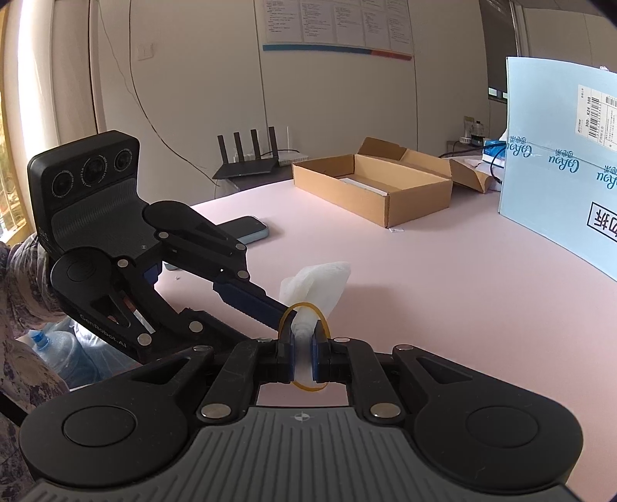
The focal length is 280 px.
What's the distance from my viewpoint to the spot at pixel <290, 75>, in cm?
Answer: around 141.3cm
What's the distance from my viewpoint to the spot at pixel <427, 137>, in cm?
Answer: around 201.6cm
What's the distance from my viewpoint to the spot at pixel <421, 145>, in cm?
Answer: around 202.5cm
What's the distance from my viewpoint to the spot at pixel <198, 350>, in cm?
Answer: around 8.9cm
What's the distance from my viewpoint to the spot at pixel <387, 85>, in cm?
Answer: around 167.9cm
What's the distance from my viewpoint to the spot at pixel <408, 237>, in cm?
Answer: around 36.5cm
